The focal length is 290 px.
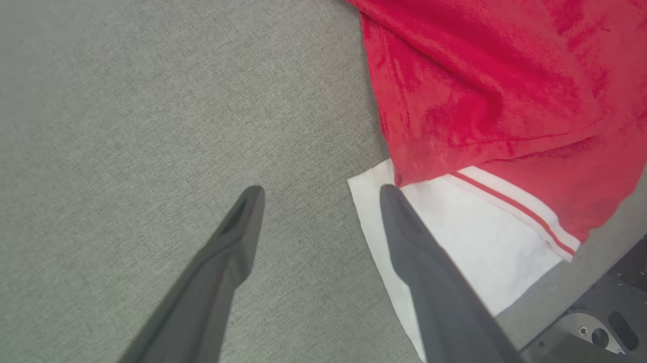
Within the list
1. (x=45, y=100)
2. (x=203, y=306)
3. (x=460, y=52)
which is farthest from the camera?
(x=45, y=100)

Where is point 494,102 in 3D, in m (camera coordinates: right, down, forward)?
(0.108, -0.050, 0.178)

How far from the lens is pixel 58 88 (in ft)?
0.73

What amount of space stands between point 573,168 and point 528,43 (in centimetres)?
8.5

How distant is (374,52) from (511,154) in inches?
4.42

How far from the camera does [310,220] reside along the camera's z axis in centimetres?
19.9

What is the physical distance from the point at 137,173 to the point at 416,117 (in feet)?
0.64

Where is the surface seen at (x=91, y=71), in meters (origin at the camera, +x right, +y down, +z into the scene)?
(-0.181, -0.086, 0.224)

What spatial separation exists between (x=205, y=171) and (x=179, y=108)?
0.05m

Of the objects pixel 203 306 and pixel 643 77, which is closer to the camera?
pixel 203 306

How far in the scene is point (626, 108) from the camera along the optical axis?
0.18 meters

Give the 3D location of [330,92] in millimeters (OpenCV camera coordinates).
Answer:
(6, -64, 208)

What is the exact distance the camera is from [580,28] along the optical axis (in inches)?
7.65

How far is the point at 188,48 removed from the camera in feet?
0.72

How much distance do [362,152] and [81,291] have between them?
0.21m

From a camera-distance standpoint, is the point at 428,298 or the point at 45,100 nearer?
the point at 428,298

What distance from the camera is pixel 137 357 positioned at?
0.177 ft

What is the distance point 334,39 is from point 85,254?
233mm

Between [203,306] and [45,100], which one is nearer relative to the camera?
[203,306]

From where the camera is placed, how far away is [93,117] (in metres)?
0.22

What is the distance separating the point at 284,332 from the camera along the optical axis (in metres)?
0.19

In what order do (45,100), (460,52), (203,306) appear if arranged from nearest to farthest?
(203,306) < (460,52) < (45,100)

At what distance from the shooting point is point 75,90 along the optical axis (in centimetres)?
22.2
